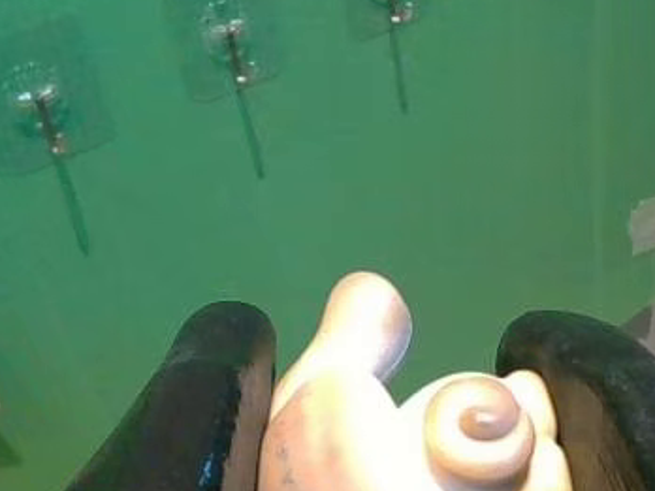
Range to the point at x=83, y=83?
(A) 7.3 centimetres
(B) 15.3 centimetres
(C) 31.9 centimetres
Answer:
C
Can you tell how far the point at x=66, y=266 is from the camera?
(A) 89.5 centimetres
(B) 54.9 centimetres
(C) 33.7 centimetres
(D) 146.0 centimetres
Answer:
C
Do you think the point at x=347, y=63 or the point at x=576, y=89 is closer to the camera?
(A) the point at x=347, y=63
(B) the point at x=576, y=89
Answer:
A
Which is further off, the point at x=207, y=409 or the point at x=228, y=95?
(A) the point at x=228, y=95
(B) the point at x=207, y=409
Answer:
A
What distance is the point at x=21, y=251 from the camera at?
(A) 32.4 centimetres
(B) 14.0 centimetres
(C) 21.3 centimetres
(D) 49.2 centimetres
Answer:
A
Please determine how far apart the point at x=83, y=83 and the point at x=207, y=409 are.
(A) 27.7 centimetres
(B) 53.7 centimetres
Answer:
A
